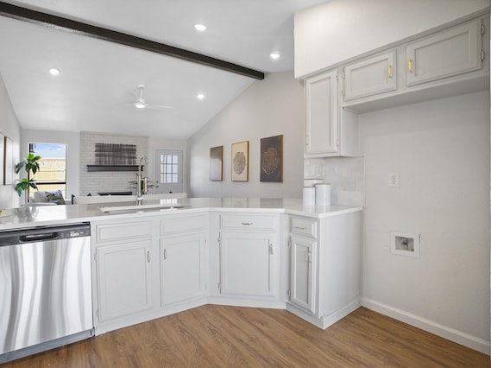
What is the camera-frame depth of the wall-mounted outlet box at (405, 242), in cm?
243.4
